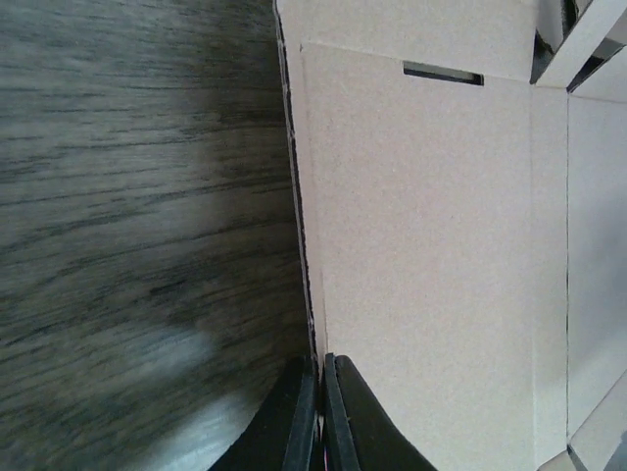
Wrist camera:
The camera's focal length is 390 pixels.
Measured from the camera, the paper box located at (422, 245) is 13.9cm away.
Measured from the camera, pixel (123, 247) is 8.3cm away.
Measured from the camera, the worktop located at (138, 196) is 8.4cm away.
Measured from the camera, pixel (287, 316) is 10.8cm away.
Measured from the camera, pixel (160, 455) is 8.9cm away.
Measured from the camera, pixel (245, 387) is 10.1cm away.
